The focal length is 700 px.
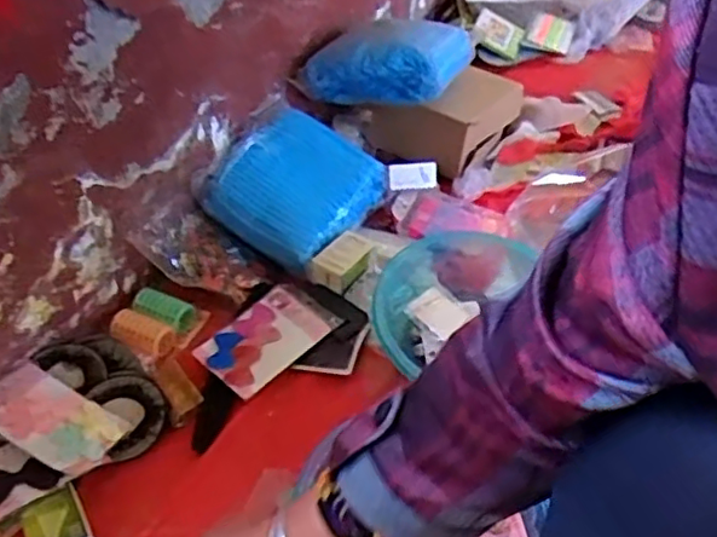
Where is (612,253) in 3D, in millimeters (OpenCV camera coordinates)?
(87, -5, 244)

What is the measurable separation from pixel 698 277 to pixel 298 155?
85.8 centimetres

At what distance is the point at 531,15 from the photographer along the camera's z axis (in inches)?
58.11

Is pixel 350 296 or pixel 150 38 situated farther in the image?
pixel 350 296

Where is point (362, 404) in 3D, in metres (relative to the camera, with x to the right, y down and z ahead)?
(0.004, 0.153, 0.793)

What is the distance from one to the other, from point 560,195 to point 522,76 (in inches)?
16.28

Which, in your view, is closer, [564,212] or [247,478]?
[247,478]

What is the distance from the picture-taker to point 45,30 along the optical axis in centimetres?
65.4

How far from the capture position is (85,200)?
30.66 inches

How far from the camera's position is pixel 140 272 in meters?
0.902

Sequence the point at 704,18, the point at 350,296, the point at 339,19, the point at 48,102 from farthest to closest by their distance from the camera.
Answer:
the point at 339,19 > the point at 350,296 > the point at 48,102 > the point at 704,18

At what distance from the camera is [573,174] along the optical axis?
1091 mm

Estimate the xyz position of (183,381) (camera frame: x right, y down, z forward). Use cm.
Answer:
(-20.1, 12.9, 79.6)

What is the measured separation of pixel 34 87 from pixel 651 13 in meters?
1.346

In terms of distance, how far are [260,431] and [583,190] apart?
612mm

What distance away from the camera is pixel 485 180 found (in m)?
1.077

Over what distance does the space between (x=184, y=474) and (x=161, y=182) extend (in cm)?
36.7

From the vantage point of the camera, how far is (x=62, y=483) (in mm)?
667

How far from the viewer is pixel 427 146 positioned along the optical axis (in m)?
1.076

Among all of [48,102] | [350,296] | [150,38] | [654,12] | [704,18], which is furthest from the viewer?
[654,12]

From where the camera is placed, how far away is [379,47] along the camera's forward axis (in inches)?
39.68

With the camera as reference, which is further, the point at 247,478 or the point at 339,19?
the point at 339,19

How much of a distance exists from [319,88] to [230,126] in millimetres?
169
